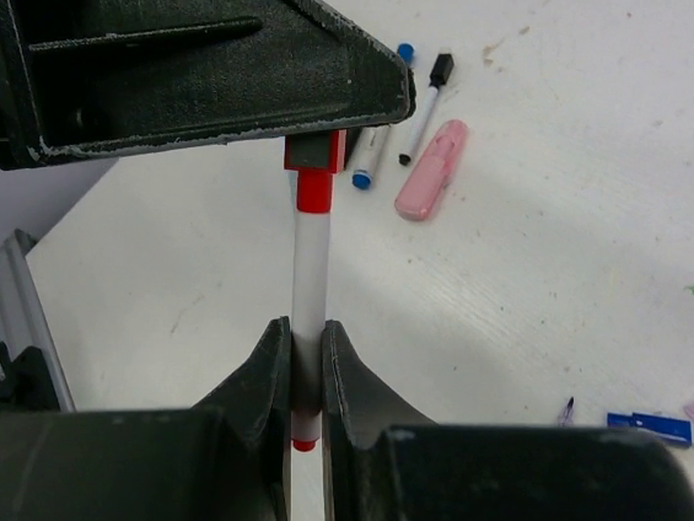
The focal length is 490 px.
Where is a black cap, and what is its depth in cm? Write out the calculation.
Pixel: (444, 64)
Edge pixels: (435, 86), (448, 54)
Span in pixels = sqrt((448 - 435)**2 + (86 - 54)**2) = 35 px
True span ~ 2.9 cm
Depth = focal length * true span / span in pixels = 490 * 2.9 / 35 = 40.6 cm
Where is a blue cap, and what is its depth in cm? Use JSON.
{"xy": [362, 178], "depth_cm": 37.7}
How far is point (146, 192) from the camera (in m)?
0.52
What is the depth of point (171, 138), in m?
0.10
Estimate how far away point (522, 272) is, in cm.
30.0
